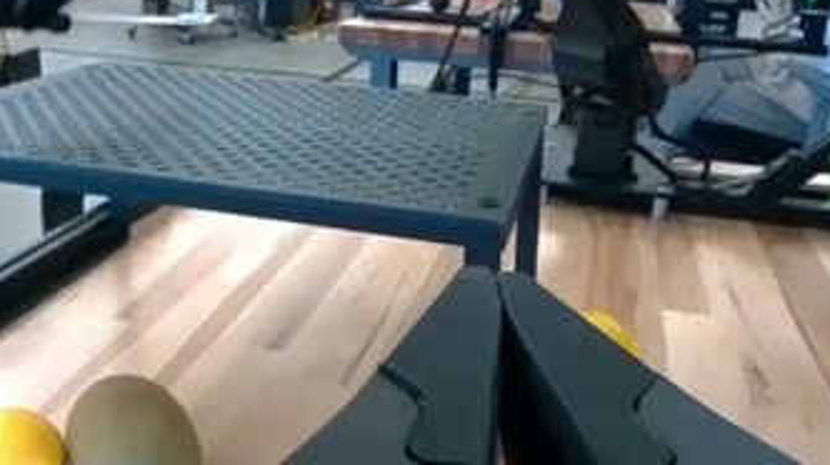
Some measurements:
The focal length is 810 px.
In the wrist camera view, aligning the jaws with the yellow fruit takes a move of 199 millimeters left and 181 millimeters down.
The forward offset of the yellow fruit from the gripper's fingertips along the gripper's axis is 203 millimeters.
